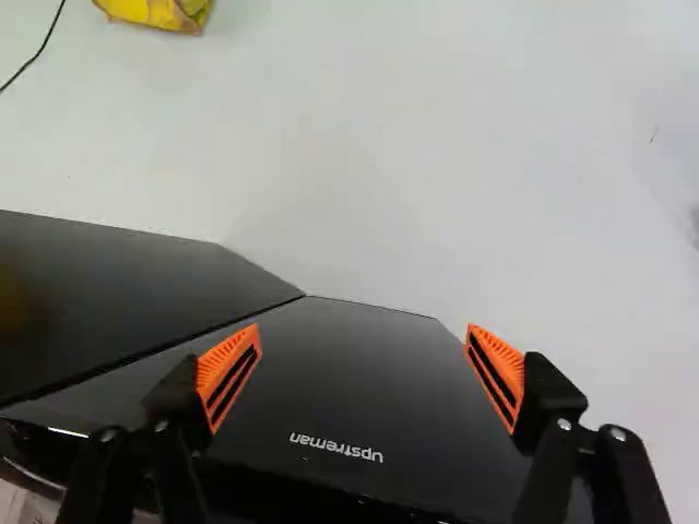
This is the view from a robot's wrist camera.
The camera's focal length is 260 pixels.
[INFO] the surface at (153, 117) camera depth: 1012 mm
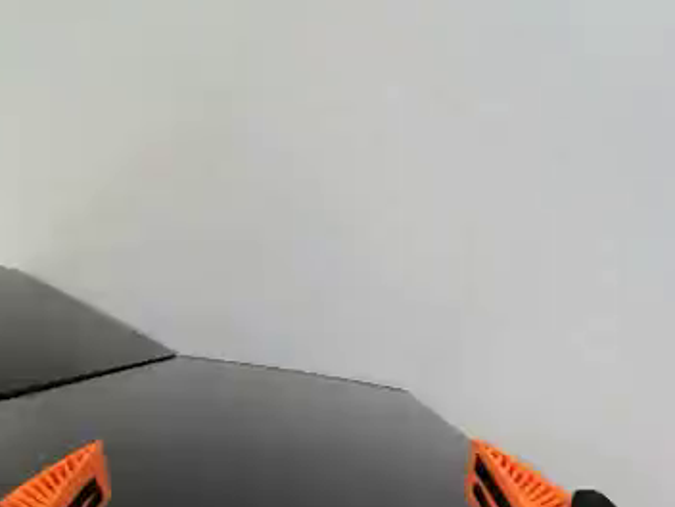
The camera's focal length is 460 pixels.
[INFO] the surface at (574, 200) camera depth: 996 mm
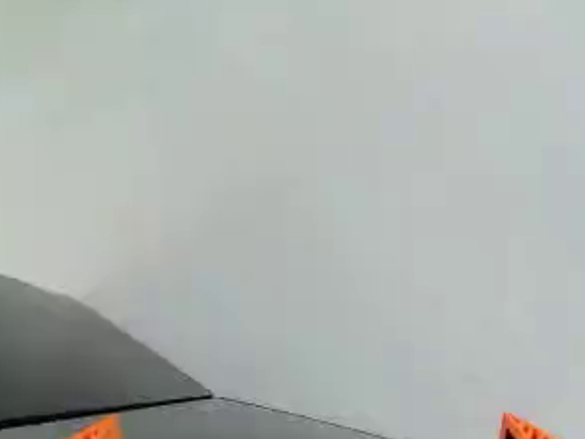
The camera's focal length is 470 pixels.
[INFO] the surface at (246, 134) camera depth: 1190 mm
